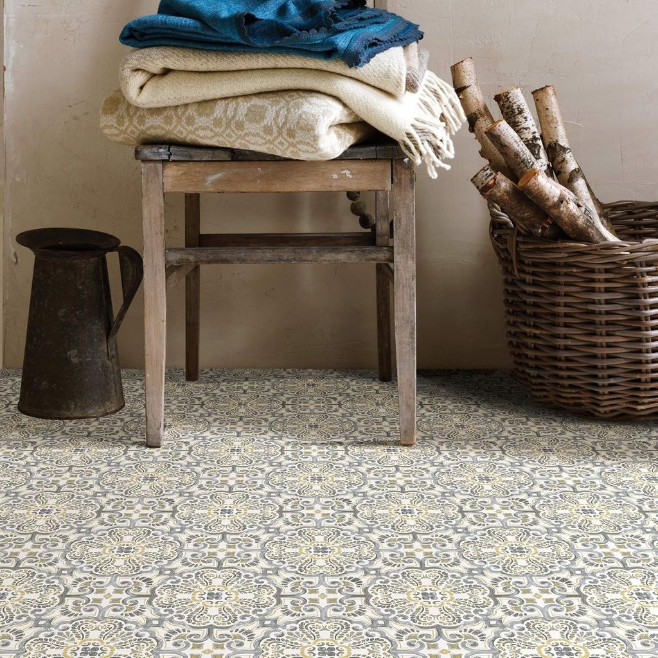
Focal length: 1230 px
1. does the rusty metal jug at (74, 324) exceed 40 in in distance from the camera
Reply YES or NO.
YES.
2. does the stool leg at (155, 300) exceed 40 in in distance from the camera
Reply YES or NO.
YES.
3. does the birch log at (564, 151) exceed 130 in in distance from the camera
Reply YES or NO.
NO.
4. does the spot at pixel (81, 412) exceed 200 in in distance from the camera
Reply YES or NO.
NO.
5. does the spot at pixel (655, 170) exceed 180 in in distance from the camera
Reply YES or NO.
NO.
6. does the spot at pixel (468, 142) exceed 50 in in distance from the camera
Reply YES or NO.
YES.
